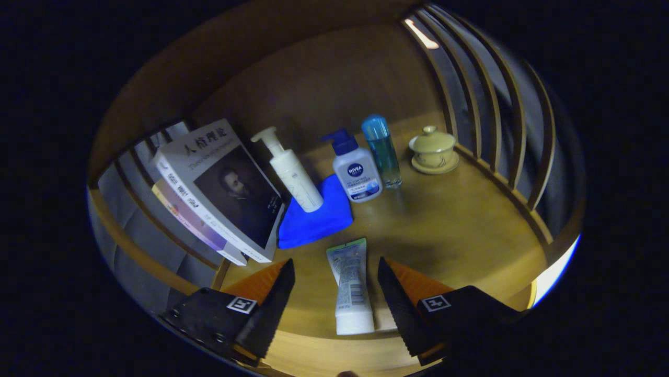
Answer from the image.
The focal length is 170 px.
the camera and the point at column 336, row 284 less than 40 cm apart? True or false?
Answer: True.
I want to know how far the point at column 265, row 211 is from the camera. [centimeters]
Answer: 28.8 cm, roughly.
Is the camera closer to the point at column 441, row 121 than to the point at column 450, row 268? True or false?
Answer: False.
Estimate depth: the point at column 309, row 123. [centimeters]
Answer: Roughly 29.2 cm.
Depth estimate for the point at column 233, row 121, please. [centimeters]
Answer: I'd estimate 27.4 cm.
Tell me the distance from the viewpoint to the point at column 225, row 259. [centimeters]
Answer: The point at column 225, row 259 sits about 27.5 cm away.
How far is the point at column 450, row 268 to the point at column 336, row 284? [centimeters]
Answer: approx 13.6 cm
